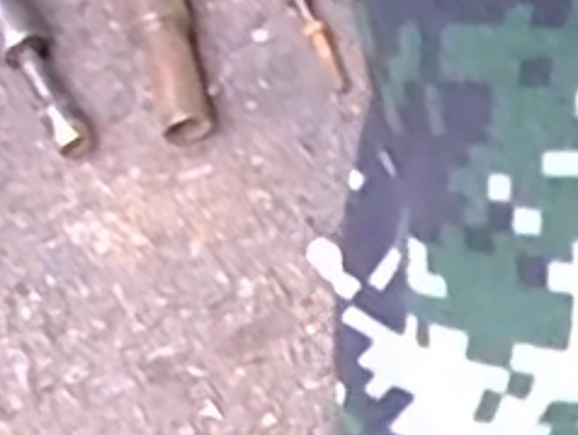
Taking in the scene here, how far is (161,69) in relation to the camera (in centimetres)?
46.9

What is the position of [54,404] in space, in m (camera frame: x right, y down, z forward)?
(-0.072, 0.058, 0.431)

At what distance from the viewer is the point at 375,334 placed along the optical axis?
0.757ft

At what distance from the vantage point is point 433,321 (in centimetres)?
22.0

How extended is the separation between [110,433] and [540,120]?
10.11 inches

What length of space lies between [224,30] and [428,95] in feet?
0.97

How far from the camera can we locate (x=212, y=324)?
1.460 feet

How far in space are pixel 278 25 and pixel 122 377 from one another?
0.14m

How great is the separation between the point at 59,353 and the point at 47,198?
5.6cm

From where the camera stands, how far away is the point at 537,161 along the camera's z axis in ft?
0.66

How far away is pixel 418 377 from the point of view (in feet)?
0.72

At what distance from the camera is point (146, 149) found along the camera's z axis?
47.3 centimetres

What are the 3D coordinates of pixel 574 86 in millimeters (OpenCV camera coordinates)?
(39, -18, 197)

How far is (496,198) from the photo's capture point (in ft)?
0.67

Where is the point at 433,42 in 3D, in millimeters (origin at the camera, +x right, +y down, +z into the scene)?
(21, -25, 210)

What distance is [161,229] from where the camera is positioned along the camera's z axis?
460mm
